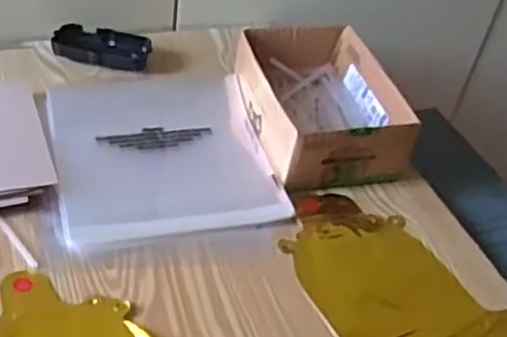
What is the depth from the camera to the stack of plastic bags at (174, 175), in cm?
67.9
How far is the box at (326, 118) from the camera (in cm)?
70.5
